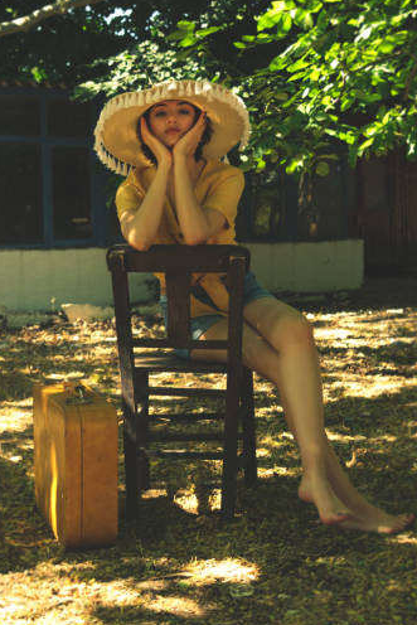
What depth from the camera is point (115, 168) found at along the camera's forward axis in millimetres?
3916

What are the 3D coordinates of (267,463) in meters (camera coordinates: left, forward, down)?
(-0.32, 4.38, 0.81)

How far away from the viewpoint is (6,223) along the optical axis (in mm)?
11756

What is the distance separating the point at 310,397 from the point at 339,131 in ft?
8.69

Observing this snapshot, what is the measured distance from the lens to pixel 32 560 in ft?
10.3

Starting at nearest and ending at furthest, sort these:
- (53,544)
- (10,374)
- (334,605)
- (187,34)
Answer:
(334,605), (53,544), (187,34), (10,374)

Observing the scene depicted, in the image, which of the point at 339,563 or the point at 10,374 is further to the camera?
the point at 10,374

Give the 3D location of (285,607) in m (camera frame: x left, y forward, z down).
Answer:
(-0.26, 2.74, 0.99)

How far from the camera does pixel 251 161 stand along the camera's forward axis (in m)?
5.63

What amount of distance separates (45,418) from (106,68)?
9237mm

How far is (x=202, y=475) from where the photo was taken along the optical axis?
4196mm

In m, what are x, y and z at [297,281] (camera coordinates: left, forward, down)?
(-1.49, 13.62, -0.52)

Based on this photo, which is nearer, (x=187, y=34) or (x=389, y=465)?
(x=389, y=465)

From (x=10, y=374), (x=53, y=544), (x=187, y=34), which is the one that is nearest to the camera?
(x=53, y=544)

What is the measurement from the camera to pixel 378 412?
5474 mm

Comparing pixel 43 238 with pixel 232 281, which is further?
pixel 43 238

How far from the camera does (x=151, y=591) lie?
9.40 ft

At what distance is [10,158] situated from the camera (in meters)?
11.7

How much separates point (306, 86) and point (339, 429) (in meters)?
2.27

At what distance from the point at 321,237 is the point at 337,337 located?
5.76 metres

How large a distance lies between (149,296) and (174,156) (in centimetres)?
867

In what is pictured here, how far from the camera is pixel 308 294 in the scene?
12.8 meters

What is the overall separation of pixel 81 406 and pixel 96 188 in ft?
30.2
